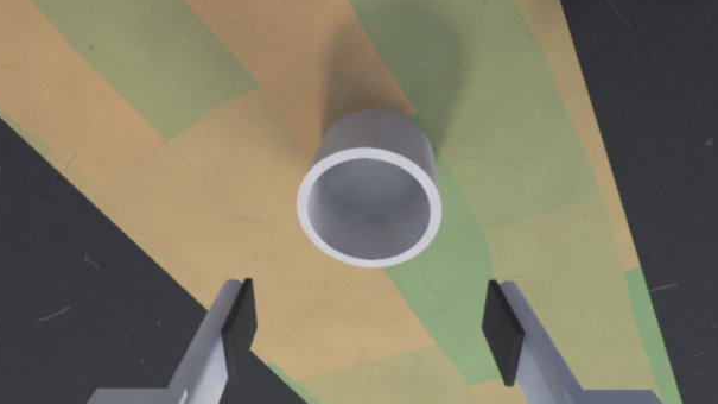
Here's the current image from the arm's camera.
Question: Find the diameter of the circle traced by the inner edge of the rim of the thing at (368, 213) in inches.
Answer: 1.7 inches

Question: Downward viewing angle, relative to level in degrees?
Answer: 56°

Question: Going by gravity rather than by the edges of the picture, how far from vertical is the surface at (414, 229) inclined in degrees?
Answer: 2°

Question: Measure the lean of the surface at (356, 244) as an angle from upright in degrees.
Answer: 2°

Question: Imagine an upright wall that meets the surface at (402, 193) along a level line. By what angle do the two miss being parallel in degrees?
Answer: 90°

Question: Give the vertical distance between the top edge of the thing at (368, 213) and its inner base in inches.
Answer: 1.1 inches

